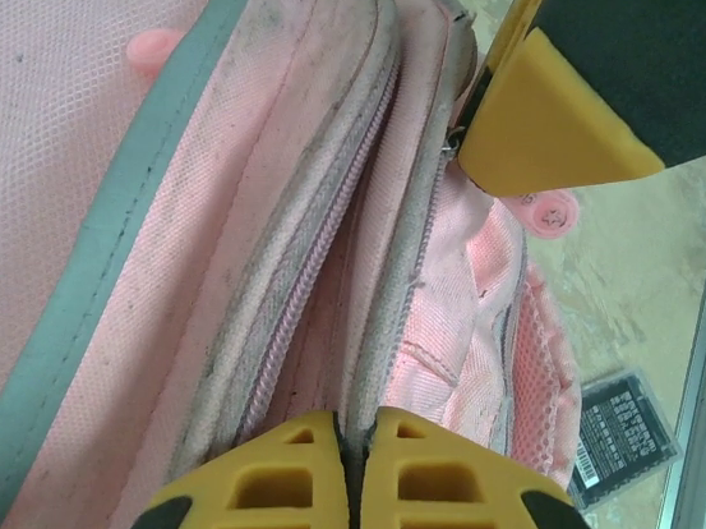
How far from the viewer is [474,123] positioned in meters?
0.09

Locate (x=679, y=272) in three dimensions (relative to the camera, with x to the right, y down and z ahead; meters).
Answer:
(0.247, 0.006, 0.378)

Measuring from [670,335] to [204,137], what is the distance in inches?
14.01

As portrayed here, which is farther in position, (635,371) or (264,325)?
(635,371)

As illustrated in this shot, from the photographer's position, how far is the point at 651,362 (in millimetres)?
330

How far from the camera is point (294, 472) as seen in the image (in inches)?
2.80

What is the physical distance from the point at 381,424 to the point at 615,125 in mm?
60

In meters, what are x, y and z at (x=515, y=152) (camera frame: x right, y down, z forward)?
(0.029, -0.020, 0.088)

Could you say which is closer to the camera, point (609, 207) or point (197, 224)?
point (197, 224)

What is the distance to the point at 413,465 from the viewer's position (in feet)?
0.23

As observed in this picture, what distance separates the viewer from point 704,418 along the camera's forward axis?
1.075 ft

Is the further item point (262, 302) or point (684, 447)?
point (684, 447)

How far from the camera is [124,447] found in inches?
3.86

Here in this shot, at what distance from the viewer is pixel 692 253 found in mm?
392

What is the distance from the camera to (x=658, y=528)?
11.12 inches

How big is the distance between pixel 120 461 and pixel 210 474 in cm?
4.0

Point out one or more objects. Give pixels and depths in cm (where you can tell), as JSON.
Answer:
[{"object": "large pink fabric backpack", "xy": [97, 139]}, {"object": "small dark rectangular calculator", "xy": [624, 433], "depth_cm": 29.0}]

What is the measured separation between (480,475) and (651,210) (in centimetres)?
40.1
